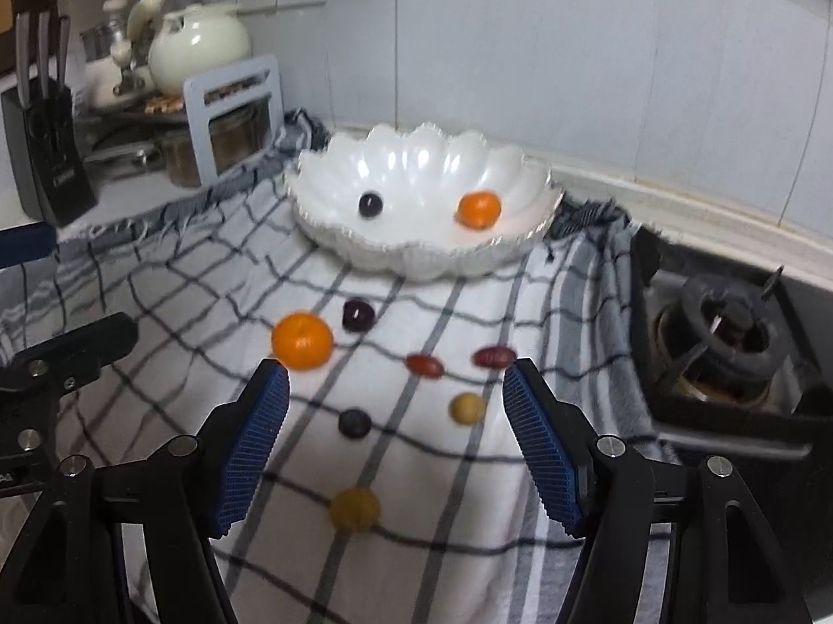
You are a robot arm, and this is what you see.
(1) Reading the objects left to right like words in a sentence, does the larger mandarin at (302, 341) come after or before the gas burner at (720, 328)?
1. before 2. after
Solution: 1
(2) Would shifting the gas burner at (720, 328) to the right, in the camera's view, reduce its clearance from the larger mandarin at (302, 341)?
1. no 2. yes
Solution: 1
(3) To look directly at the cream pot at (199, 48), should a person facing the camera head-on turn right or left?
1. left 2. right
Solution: 2
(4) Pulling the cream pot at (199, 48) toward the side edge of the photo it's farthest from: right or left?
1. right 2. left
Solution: 1
